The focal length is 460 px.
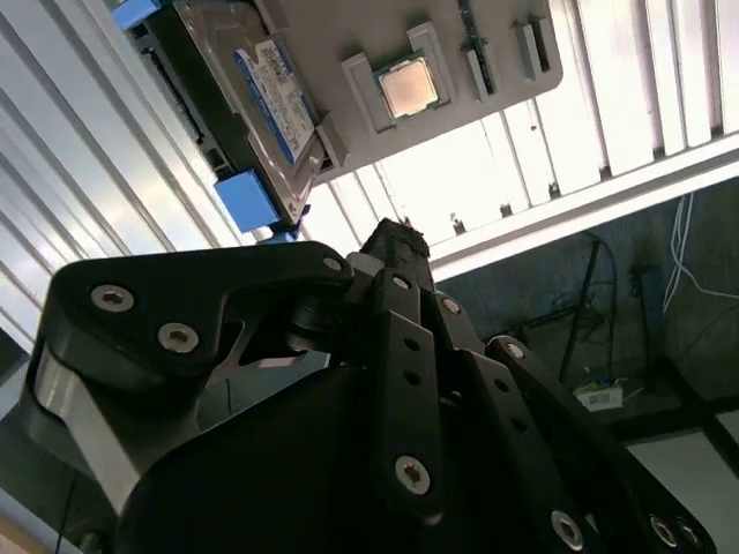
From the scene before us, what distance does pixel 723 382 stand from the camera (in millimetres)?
1547

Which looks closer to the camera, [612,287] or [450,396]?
[450,396]

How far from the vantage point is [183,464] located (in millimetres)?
60

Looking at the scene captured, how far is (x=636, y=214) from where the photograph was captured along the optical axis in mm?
1253

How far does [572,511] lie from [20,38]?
426 millimetres

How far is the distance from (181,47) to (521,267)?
4.200 ft

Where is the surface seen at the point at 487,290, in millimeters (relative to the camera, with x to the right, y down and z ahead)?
(364, 50, 1388)

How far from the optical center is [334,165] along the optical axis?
1.030 ft

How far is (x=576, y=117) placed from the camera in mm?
334

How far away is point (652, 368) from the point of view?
5.006ft

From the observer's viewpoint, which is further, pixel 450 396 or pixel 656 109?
pixel 656 109

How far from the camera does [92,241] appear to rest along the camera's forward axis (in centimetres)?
40.2

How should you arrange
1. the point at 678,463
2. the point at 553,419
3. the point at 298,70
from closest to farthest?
the point at 553,419 < the point at 298,70 < the point at 678,463

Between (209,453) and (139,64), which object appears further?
(139,64)

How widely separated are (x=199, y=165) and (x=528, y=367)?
1.060 feet

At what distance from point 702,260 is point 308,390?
5.190ft

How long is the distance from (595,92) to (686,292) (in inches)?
52.49

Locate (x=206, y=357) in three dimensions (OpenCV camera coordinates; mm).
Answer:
(-26, 13, 74)

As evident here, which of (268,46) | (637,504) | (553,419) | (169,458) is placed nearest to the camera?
(169,458)

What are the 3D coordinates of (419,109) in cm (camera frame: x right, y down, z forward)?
(3.6, -11.4, 31.6)

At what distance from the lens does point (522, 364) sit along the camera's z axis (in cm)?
11.6

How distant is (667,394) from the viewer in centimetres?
158.4

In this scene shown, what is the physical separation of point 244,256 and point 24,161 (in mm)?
376
